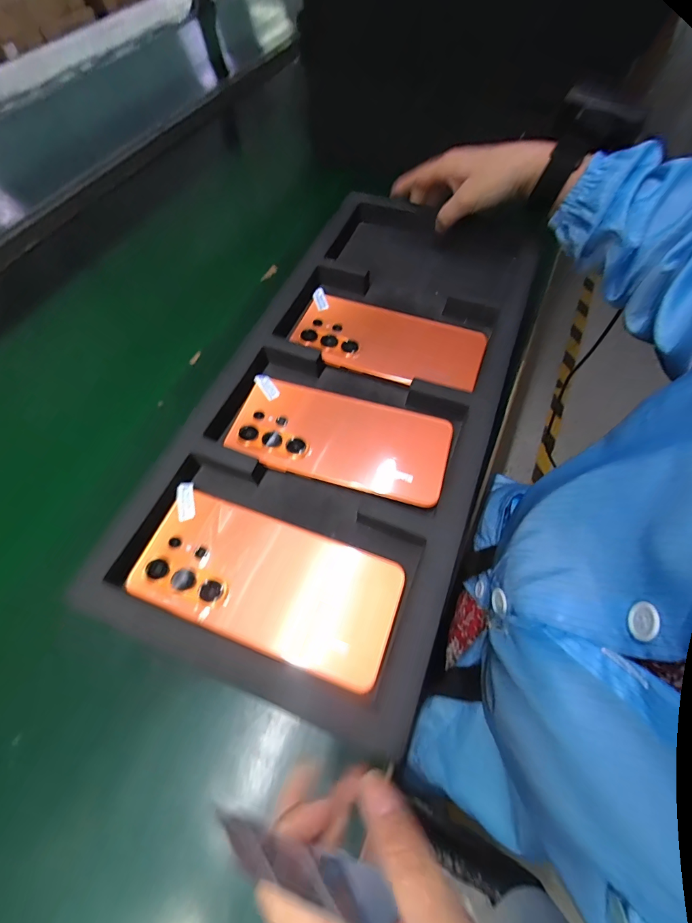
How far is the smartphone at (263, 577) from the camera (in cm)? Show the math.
Edges: (152, 536), (390, 638)
True size parallel to the image plane ≈ 16.9 cm
Size in the image = √((390 - 152)² + (638 - 536)²) = 259 px
Focal length ≈ 390 px
Distance from the camera = focal length · true size / size in the image = 390 · 16.9 / 259 = 25.4 cm
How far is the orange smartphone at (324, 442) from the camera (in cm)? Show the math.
Edges: (236, 413), (447, 465)
True size parallel to the image plane ≈ 17.1 cm
Size in the image = √((447 - 236)² + (465 - 413)²) = 217 px
Distance from the camera = focal length · true size / size in the image = 390 · 17.1 / 217 = 30.7 cm
